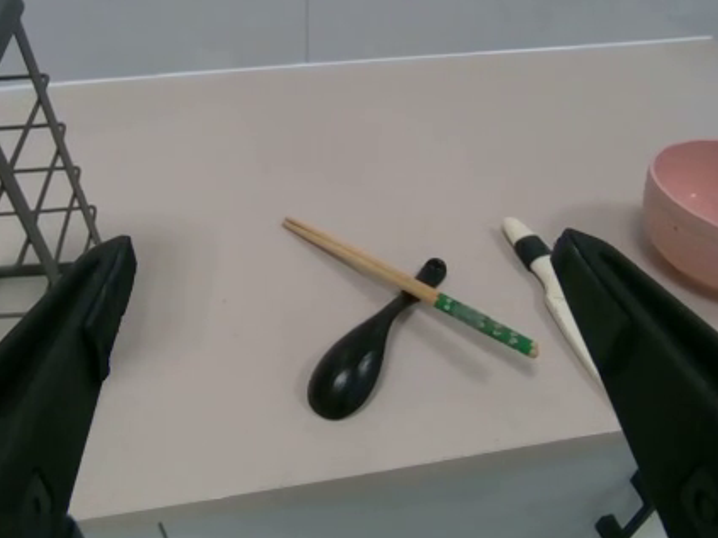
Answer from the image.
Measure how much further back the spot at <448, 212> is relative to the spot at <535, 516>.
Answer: 7.5 cm
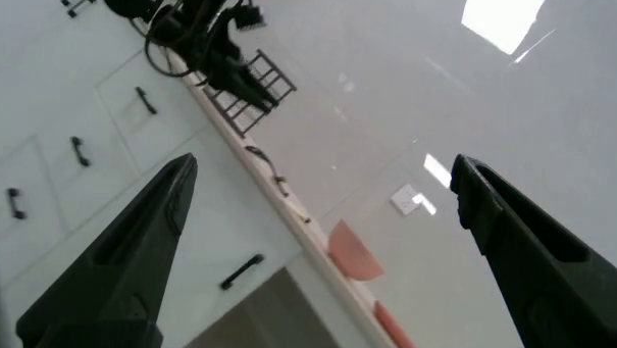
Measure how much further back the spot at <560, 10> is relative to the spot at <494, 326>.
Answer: 32.3 cm
